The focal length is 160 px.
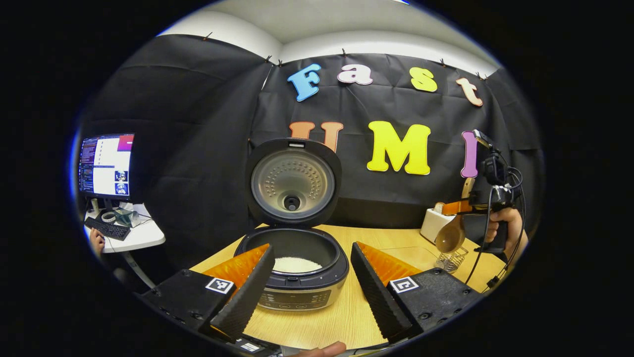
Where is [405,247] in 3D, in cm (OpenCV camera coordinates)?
(36.1, 30.6, 50.2)

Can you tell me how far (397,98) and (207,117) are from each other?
3.447ft

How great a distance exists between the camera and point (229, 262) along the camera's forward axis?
0.309 feet

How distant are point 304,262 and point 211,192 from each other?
71.6 centimetres

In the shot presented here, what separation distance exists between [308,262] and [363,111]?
803mm

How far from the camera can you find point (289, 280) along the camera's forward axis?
18.0 centimetres

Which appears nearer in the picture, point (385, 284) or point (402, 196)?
point (385, 284)

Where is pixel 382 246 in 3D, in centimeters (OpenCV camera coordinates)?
(26.3, 30.1, 53.3)

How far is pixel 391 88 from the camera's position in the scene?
66.4 cm

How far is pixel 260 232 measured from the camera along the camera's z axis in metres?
0.334

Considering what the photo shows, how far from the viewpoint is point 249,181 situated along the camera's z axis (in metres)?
0.339

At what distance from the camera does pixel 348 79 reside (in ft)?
2.460

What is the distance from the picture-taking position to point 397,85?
64.8 cm

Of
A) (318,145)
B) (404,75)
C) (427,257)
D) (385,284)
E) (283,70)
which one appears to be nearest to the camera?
(385,284)

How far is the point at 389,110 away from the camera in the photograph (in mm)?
683

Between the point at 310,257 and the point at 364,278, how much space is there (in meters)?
0.297

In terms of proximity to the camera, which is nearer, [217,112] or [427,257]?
[427,257]

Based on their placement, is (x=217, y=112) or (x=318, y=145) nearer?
(x=318, y=145)

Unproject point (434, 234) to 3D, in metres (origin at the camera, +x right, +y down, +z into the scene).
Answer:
(0.510, 0.265, 0.494)

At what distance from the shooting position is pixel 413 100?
0.624m

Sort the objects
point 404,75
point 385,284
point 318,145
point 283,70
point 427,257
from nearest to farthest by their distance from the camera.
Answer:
point 385,284
point 318,145
point 427,257
point 404,75
point 283,70

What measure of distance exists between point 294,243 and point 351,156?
0.563m

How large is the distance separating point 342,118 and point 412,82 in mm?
517
